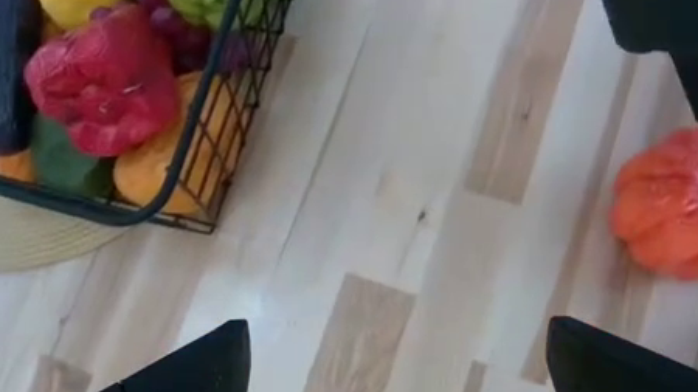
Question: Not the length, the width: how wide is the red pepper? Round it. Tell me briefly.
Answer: My estimate is 7 centimeters.

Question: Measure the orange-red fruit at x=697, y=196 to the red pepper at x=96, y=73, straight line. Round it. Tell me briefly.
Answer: About 30 centimeters.

